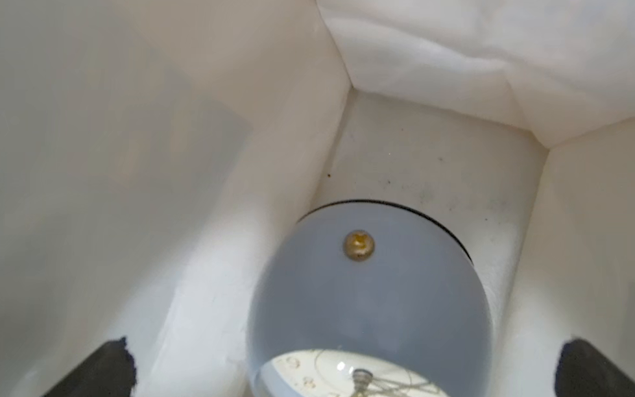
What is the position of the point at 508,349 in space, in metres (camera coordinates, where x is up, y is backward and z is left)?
(-0.059, -0.197, -0.083)

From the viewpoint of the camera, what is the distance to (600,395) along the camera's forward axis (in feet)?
0.274

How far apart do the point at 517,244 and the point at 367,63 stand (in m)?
0.108

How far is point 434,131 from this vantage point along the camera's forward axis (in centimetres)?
21.8

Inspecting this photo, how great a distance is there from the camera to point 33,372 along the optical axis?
0.351 feet

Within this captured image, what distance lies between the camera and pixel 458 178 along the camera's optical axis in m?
0.214

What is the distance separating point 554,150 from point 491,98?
0.140ft

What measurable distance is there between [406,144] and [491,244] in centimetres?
6.1

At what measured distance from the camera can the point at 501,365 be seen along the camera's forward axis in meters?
0.200

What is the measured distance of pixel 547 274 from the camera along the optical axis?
7.31 inches

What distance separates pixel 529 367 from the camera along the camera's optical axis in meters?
0.185

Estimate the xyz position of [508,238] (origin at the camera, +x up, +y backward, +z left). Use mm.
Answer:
(-17, -210, -93)

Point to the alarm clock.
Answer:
(367, 309)

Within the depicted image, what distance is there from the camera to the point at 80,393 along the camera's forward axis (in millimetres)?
89

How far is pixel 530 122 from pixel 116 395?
0.177 metres
